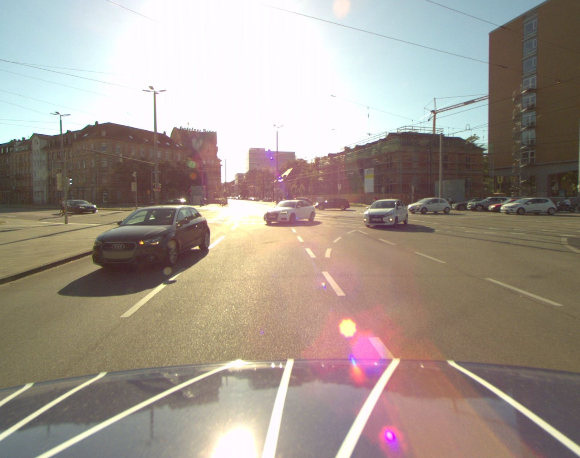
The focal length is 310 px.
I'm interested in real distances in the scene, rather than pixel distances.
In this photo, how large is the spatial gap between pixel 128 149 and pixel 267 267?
7967 centimetres

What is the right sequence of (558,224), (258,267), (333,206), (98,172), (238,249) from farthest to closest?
(98,172) > (333,206) > (558,224) > (238,249) > (258,267)

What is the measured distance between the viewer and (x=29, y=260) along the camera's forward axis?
8749 millimetres

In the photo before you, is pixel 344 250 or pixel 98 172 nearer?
pixel 344 250

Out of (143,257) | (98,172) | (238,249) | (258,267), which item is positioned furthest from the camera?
(98,172)

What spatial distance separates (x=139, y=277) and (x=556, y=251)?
39.7 feet

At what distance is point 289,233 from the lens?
1445 cm

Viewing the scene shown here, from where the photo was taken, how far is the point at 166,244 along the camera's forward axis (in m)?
7.12

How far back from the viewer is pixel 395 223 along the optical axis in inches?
649

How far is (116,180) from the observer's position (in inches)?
2847

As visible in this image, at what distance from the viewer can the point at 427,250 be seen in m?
10.1

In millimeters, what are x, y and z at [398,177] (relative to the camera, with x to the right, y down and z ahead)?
(20005, -9641, 56934)

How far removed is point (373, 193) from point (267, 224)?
139 ft

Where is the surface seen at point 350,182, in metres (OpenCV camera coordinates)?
(15.15, -11.80, 77.30)

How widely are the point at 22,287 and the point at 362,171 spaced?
7057 cm

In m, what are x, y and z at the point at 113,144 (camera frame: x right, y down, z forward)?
(-40.74, -19.70, 70.89)

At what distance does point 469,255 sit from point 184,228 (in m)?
8.00

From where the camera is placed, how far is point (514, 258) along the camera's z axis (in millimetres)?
8770

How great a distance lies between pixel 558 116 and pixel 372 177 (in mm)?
35172

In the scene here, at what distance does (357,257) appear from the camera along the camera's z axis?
8702mm

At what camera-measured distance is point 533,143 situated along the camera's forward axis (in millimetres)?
59114

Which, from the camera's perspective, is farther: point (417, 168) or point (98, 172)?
point (98, 172)

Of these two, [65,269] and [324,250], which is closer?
[65,269]
